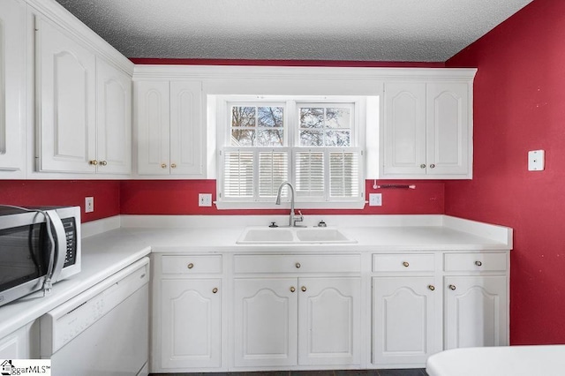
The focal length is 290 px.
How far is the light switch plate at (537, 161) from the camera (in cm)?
158.6
